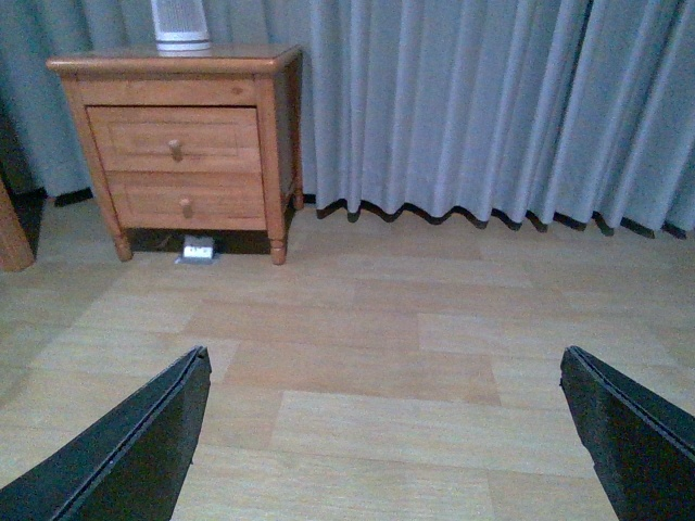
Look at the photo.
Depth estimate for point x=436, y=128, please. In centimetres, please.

120.6 cm from the camera.

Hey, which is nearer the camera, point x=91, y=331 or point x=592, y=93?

Closer: point x=91, y=331

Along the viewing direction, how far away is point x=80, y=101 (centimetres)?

The camera is 91.9 cm from point x=80, y=101.

